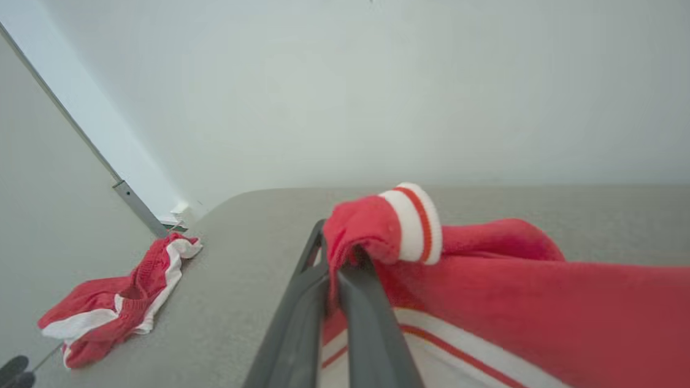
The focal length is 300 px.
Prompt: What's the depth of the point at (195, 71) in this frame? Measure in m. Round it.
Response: 0.73 m

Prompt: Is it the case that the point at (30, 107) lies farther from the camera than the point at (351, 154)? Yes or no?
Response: yes

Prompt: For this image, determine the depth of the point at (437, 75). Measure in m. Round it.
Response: 0.49 m

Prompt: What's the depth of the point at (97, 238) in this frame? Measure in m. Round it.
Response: 0.97 m

